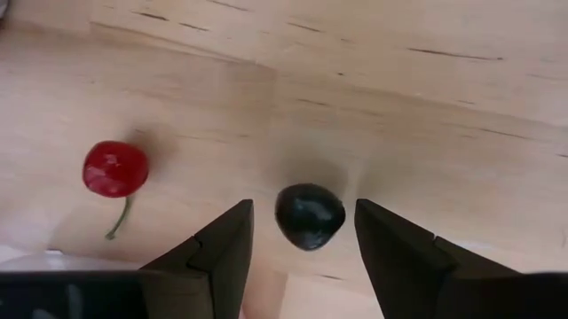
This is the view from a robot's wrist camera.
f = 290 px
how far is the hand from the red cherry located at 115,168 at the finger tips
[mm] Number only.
78
